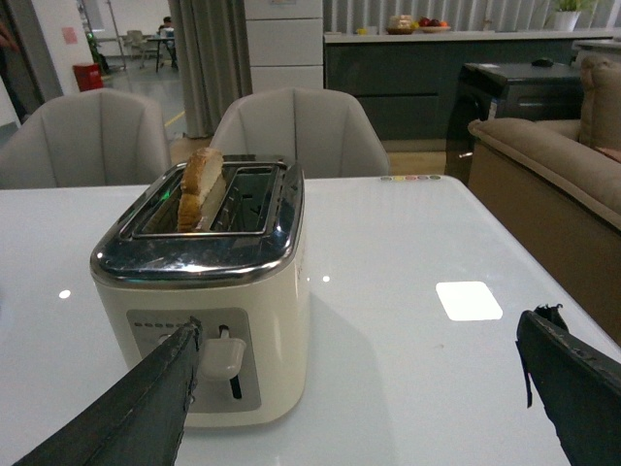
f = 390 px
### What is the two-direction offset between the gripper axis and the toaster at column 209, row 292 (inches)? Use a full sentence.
To center the toaster at column 209, row 292 on the tool axis, the gripper moves 2.9 in left and 3.4 in down.

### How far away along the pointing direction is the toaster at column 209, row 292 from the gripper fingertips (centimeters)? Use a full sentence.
The gripper's remaining advance to be level with the toaster at column 209, row 292 is 12.3 cm.

